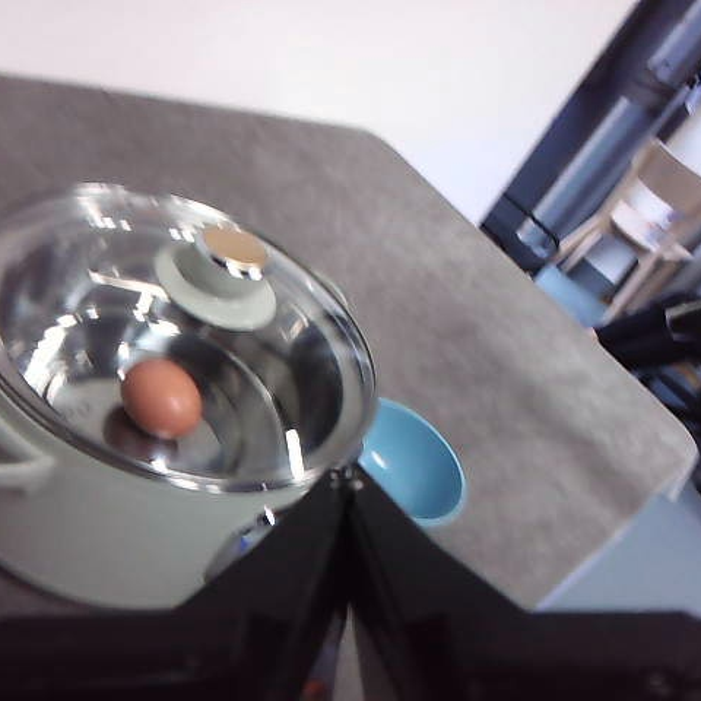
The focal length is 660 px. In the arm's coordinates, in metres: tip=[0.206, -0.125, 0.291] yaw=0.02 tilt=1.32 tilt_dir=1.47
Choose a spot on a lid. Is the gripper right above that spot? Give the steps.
Lid: at (92, 281)
Spot straight below the gripper: below the picture
Offset right in the picture ~ -0.098 m
Offset up in the picture ~ 0.289 m
Picture right, in the arm's axes = (cos(yaw), sin(yaw)) = (cos(0.02), sin(0.02)) = (1.000, 0.020)
Picture up, in the arm's axes = (-sin(yaw), cos(yaw)) = (-0.020, 1.000)
Move = offset right * picture right + offset up * picture up = -0.098 * (1.000, 0.020) + 0.289 * (-0.020, 1.000) = (-0.104, 0.287) m
Goal = tip + move = (0.206, -0.125) + (-0.104, 0.287) = (0.102, 0.162) m
Length of the move = sqrt((-0.104)**2 + 0.287**2) = 0.305 m
Lined up (within 0.02 m)? 0.305 >= 0.02, so no
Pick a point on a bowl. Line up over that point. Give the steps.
Bowl: at (408, 456)
Spot straight below the gripper: below the picture
Offset right in the picture ~ 0.178 m
Offset up in the picture ~ 0.308 m
Picture right, in the arm's axes = (cos(yaw), sin(yaw)) = (cos(0.02), sin(0.02)) = (1.000, 0.020)
Picture up, in the arm's axes = (-sin(yaw), cos(yaw)) = (-0.020, 1.000)
Move = offset right * picture right + offset up * picture up = 0.178 * (1.000, 0.020) + 0.308 * (-0.020, 1.000) = (0.172, 0.312) m
Goal = tip + move = (0.206, -0.125) + (0.172, 0.312) = (0.378, 0.187) m
Length of the move = sqrt(0.172**2 + 0.312**2) = 0.356 m
Lined up before moving (within 0.02 m)? 0.356 >= 0.02, so no
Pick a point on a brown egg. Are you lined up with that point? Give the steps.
Brown egg: at (161, 395)
Spot straight below the gripper: below the picture
Offset right in the picture ~ -0.033 m
Offset up in the picture ~ 0.218 m
Picture right, in the arm's axes = (cos(yaw), sin(yaw)) = (cos(0.02), sin(0.02)) = (1.000, 0.020)
Picture up, in the arm's axes = (-sin(yaw), cos(yaw)) = (-0.020, 1.000)
Move = offset right * picture right + offset up * picture up = -0.033 * (1.000, 0.020) + 0.218 * (-0.020, 1.000) = (-0.037, 0.217) m
Goal = tip + move = (0.206, -0.125) + (-0.037, 0.217) = (0.169, 0.092) m
Length of the move = sqrt((-0.037)**2 + 0.217**2) = 0.220 m
Lined up (within 0.02 m)? 0.220 >= 0.02, so no
